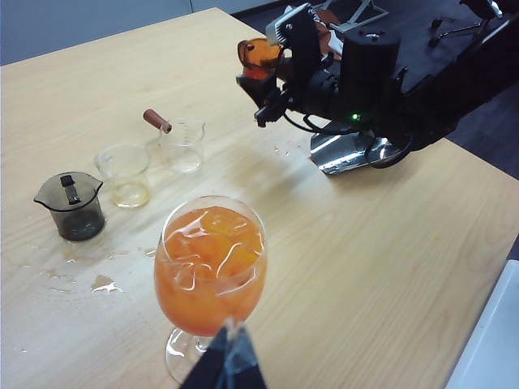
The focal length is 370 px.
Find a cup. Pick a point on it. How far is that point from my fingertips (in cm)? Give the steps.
Where the fingertips would meet: pixel (230, 343), depth ≈ 9.5 cm
Cup: pixel (123, 164), depth ≈ 48.6 cm
Ahead = object depth − fingertip depth = 48.6 − 9.5 = 39.1 cm
Right of the fingertips ≈ -17.9 cm
Down from the fingertips ≈ -7.9 cm
Distance = √(ahead² + right² + down²) = √(39.1² + (-17.9)² + (-7.9)²) = 43.7 cm
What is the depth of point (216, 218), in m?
0.246
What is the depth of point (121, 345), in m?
0.366
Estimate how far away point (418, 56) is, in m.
2.730
